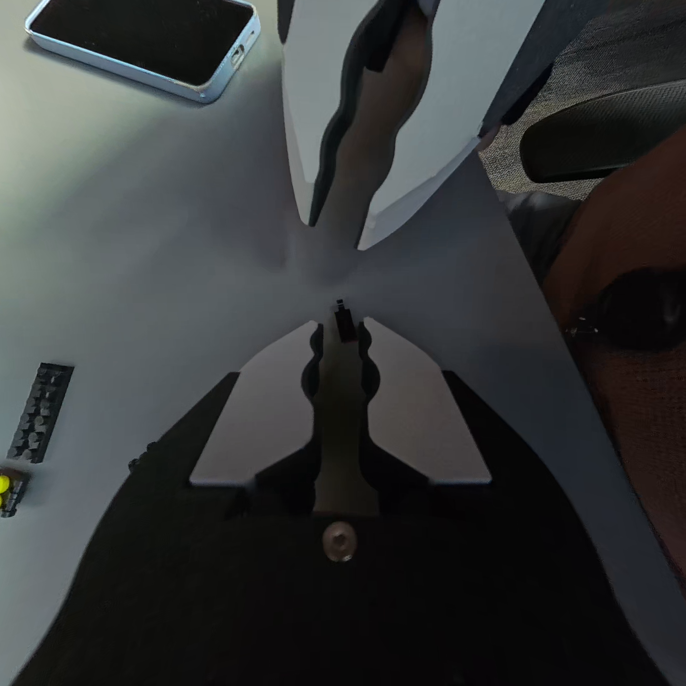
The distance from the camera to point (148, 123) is 18 cm.
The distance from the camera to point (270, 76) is 19 cm.
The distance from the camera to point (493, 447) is 7 cm.
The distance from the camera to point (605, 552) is 12 cm.
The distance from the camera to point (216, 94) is 18 cm.
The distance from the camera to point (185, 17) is 19 cm.
